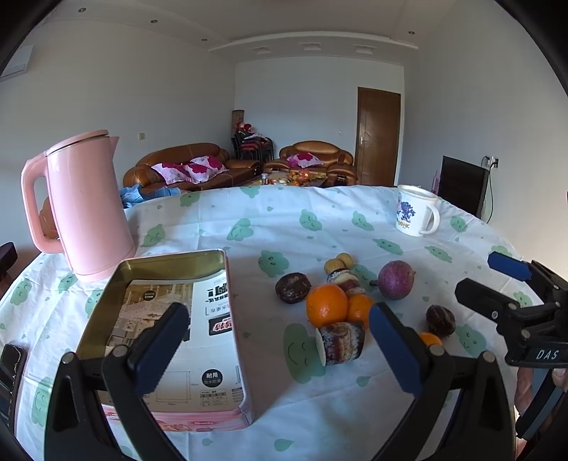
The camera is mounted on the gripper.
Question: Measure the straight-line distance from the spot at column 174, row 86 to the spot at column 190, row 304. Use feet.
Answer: 11.8 ft.

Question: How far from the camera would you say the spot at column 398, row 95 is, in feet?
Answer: 10.0 ft.

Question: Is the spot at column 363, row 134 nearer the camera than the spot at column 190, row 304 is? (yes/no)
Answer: No.

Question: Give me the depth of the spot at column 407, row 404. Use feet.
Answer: 0.4 ft.

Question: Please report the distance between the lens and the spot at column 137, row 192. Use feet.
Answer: 3.7 ft.

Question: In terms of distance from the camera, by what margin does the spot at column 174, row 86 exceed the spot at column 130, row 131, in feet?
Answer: 1.4 ft.

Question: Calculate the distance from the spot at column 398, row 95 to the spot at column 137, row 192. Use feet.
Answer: 15.0 ft.

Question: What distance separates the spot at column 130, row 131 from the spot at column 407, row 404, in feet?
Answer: 10.2 ft.

